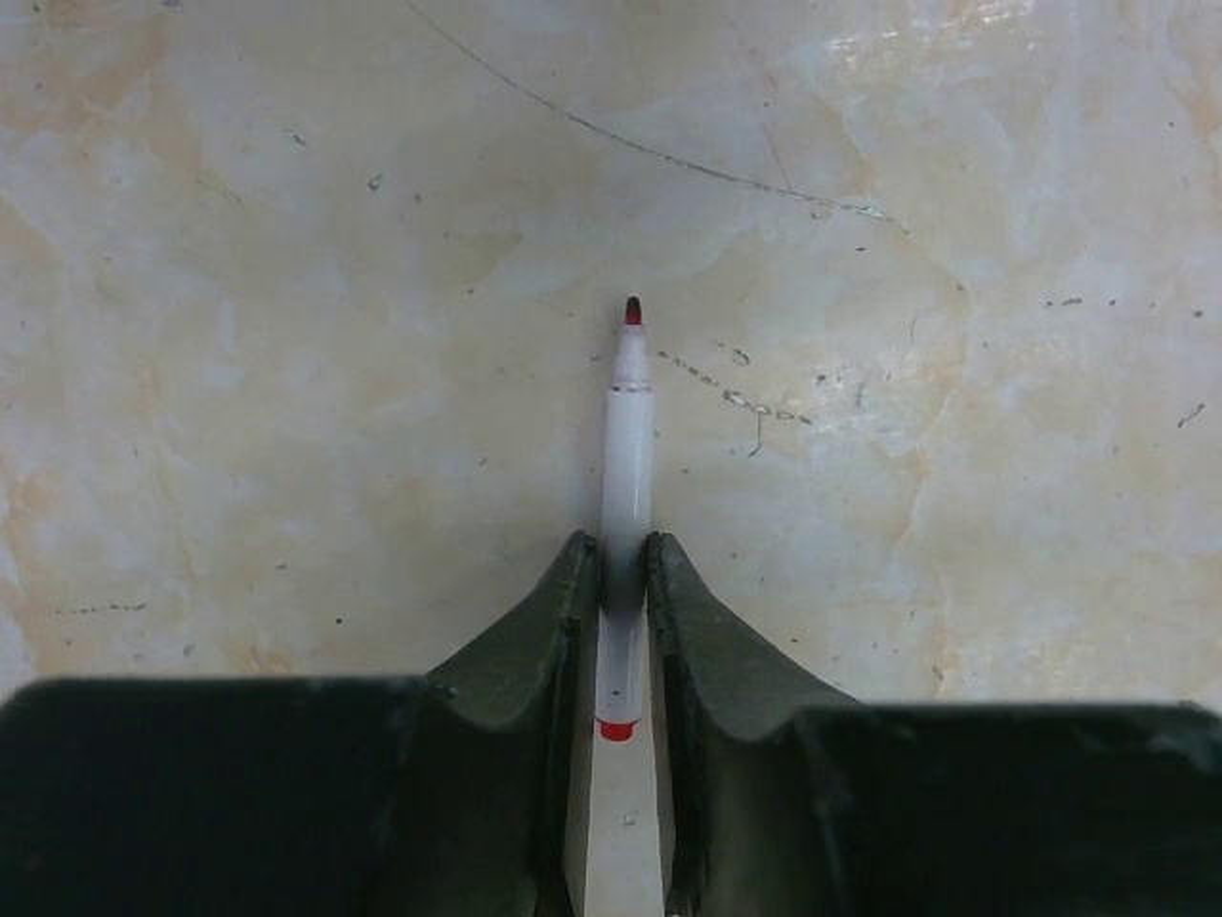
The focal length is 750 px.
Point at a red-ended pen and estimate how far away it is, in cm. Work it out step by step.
Location: (631, 400)
Edges: (618, 740), (633, 297)
Size in the image = √((633 − 618)² + (740 − 297)²) = 443 px
Physical size ≈ 8.9 cm
Depth = focal length × physical size ÷ size in the image = 750 × 8.9 ÷ 443 = 15.1 cm
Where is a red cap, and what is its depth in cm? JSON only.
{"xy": [613, 730], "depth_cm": 15.3}
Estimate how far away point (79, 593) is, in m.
0.163
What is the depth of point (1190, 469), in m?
0.141
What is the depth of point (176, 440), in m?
0.155
